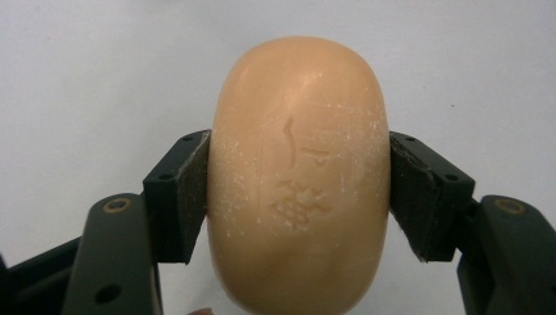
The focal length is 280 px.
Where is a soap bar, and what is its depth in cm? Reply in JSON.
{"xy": [298, 188], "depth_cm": 8.0}
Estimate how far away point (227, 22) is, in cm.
17.6
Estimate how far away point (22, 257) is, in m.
0.156
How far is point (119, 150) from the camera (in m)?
0.164
